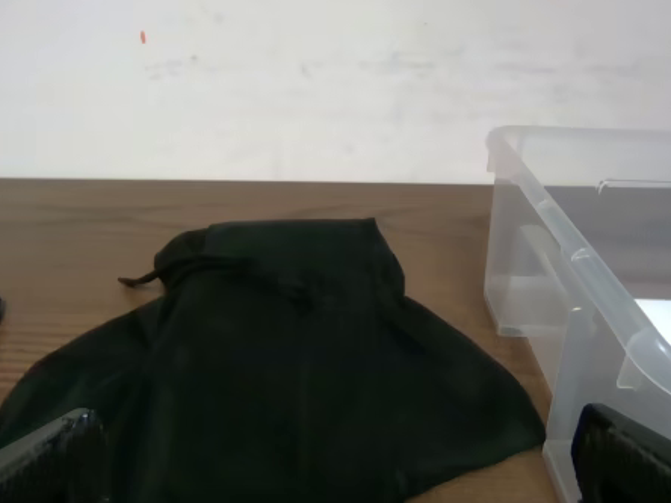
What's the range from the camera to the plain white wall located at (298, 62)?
About 52.5 centimeters.

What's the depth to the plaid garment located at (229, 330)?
This image doesn't seem to have a plaid garment in it.

